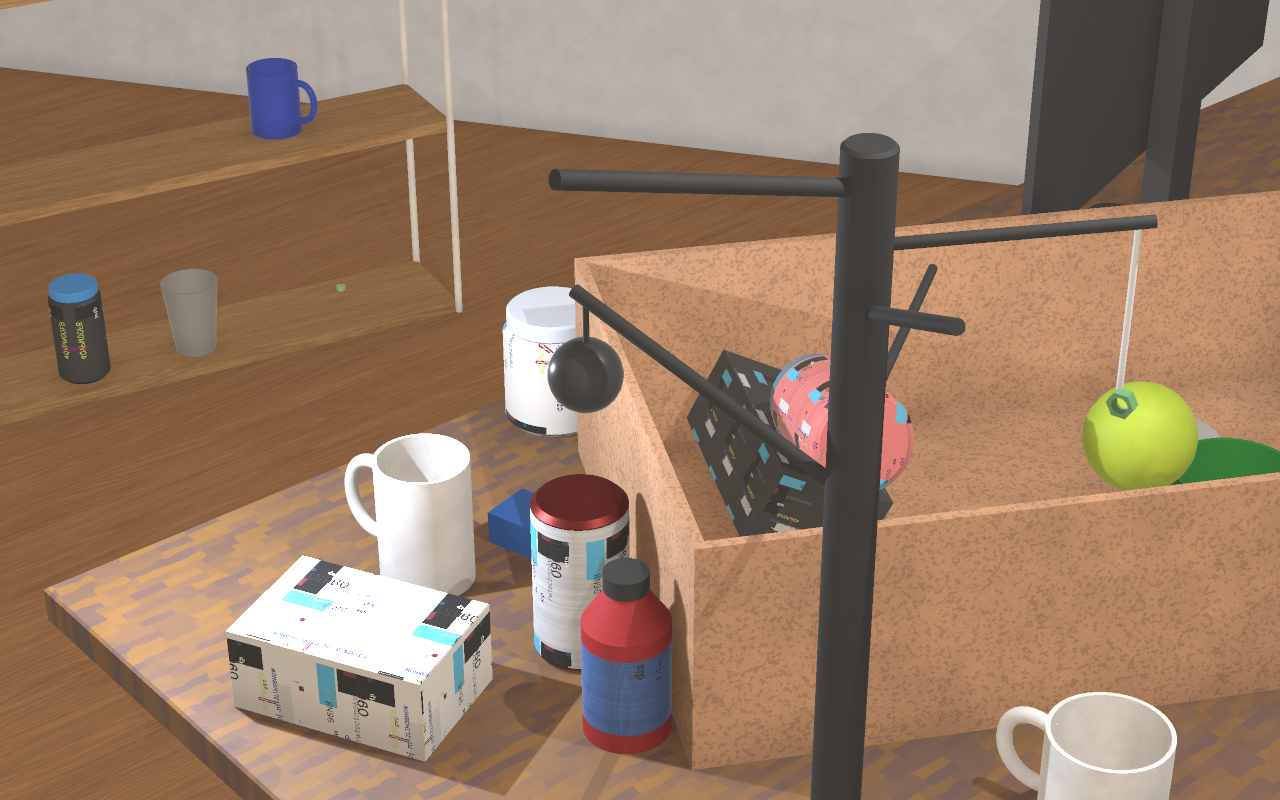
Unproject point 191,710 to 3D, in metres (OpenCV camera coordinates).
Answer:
(-0.298, 0.206, 1.510)

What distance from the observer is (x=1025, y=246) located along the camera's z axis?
1.777 m

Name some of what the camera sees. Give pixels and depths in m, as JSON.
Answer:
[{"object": "nut", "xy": [1119, 410], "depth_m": 1.131}, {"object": "bottle", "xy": [626, 662], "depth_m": 1.432}]

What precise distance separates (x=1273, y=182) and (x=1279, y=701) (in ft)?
2.772

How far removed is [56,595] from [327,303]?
74.14 inches

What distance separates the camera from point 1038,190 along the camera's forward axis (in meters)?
1.778

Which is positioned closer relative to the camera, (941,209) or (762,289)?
(762,289)

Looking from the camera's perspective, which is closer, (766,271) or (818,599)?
(818,599)

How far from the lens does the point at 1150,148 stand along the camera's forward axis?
1.968 m

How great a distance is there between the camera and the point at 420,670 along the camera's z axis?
1.443 m

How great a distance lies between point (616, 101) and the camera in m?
4.030

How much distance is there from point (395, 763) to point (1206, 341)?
2.586 feet

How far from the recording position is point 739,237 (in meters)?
3.719

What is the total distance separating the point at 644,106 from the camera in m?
4.019

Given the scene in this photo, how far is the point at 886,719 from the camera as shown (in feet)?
4.818

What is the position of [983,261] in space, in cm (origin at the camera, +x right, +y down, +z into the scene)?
(26.8, -10.8, 177.6)

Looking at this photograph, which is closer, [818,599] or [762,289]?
[818,599]

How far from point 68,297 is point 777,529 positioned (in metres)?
1.843
